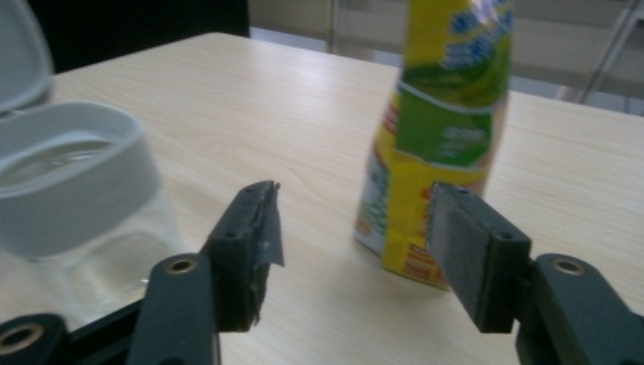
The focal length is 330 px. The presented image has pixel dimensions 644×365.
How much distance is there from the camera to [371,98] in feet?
1.48

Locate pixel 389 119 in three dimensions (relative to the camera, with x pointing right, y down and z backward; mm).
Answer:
(34, -32, -167)

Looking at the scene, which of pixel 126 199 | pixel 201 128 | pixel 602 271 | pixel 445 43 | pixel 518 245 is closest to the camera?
pixel 518 245

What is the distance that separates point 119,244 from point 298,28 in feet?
6.29

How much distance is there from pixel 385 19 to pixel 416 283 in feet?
5.47

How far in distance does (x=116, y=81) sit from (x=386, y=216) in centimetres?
49.5

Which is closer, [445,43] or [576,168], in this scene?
[445,43]

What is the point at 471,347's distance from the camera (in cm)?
18.5

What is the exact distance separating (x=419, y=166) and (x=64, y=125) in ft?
0.62

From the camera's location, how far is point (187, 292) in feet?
0.20

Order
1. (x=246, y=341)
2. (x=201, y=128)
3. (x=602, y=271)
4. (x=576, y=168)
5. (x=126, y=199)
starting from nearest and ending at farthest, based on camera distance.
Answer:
(x=126, y=199)
(x=246, y=341)
(x=602, y=271)
(x=576, y=168)
(x=201, y=128)

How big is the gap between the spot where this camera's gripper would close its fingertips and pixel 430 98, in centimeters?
6.7

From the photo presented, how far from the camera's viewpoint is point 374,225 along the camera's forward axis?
7.99 inches

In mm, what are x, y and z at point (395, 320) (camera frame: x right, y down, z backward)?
(45, 83, -198)

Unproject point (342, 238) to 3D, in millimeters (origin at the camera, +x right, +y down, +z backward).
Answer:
(16, 42, -250)

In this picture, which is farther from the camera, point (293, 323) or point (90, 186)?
point (293, 323)

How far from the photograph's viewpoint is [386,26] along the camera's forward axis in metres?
1.63

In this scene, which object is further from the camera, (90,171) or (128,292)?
(128,292)

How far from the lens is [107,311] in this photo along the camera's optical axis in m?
0.20

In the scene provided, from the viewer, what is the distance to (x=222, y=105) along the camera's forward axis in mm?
430

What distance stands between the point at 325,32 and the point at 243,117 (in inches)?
63.30

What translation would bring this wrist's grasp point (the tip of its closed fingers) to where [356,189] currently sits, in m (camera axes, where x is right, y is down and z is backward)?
(0.022, 0.000, -0.184)

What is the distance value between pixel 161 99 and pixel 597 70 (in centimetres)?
166.7

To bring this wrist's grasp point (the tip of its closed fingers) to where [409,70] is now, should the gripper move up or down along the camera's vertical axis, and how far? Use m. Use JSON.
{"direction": "up", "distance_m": 0.055}

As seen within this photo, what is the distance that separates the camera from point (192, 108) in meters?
0.42

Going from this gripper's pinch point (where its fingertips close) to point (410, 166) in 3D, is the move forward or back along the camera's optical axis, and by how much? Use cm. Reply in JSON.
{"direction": "forward", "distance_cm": 5.2}

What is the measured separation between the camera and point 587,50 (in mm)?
1335
